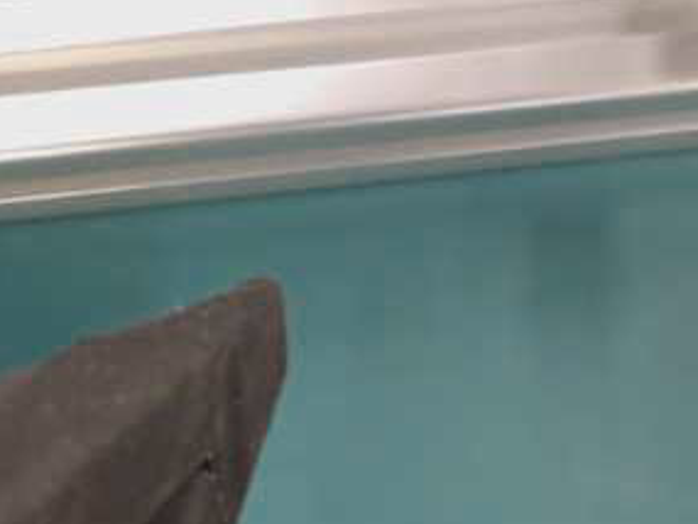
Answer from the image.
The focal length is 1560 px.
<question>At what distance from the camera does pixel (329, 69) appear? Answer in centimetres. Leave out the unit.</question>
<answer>26.0</answer>
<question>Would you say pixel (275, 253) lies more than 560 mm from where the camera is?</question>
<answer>no</answer>
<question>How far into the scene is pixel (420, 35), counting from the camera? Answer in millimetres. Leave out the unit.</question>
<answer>264</answer>
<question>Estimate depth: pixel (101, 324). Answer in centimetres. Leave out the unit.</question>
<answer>27.8</answer>
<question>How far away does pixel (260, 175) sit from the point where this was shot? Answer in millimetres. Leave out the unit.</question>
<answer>273</answer>
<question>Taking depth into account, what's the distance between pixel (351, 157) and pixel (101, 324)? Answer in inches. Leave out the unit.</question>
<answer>2.1</answer>
